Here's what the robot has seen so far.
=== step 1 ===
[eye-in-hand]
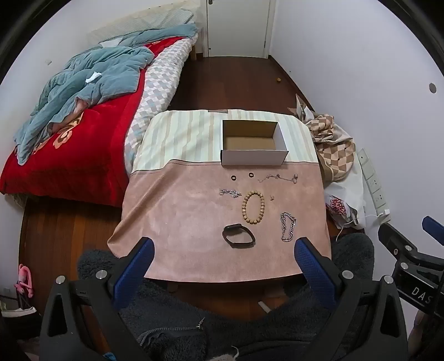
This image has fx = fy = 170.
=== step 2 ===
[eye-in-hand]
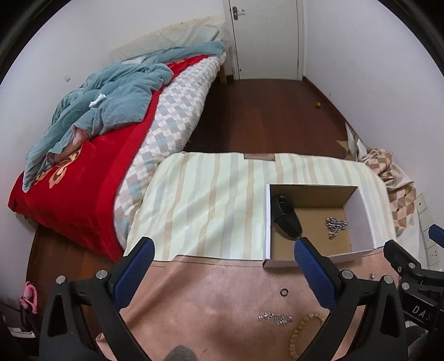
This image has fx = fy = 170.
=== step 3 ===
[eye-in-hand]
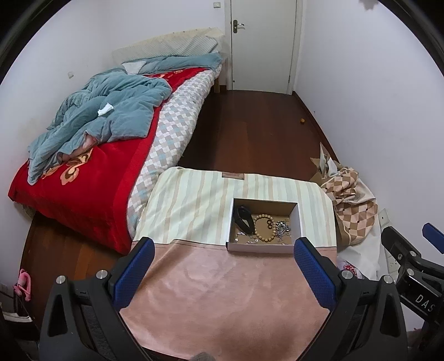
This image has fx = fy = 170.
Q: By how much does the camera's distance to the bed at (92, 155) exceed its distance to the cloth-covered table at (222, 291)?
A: The gap is 23.5 cm.
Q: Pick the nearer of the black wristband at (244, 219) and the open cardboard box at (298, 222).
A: The open cardboard box, I think.
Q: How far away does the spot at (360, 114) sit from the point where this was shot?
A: Depth: 76.3 cm.
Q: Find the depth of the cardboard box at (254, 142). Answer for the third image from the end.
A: The camera is 51.6 cm from the cardboard box at (254, 142).
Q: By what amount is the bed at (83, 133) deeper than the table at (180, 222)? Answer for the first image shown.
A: Approximately 7.5 cm.
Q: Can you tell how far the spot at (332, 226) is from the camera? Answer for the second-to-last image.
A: 26.5 cm from the camera.
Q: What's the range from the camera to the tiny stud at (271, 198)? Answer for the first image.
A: It's about 43.0 cm away.
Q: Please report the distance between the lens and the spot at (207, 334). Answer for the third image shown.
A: Looks like 28.5 cm.
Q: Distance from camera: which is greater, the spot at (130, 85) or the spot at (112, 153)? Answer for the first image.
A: The spot at (130, 85) is more distant.
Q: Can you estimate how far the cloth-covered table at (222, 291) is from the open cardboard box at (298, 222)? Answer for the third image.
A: About 25.2 cm, straight-line.
